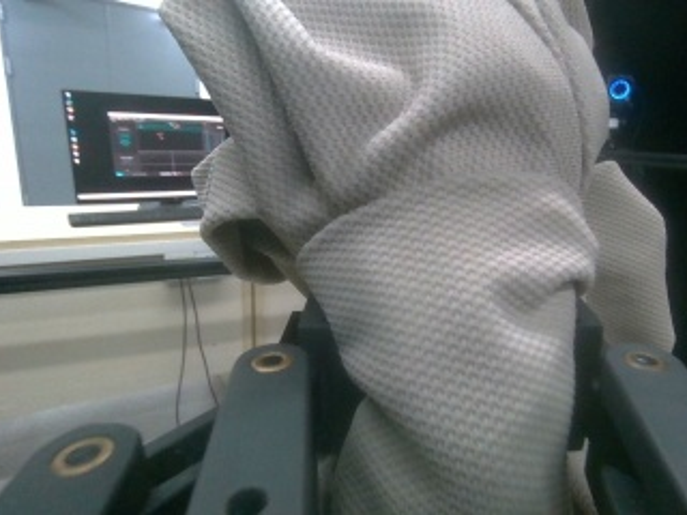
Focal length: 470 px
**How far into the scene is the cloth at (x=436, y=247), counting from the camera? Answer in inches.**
2.7 inches

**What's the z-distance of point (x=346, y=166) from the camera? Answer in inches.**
2.8 inches

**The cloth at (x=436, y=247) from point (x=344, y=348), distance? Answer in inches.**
0.9 inches

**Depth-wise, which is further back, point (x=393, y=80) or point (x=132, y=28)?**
point (x=132, y=28)

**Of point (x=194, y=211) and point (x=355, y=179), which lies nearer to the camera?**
point (x=355, y=179)

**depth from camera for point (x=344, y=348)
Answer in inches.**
3.0 inches

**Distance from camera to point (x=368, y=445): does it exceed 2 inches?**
yes

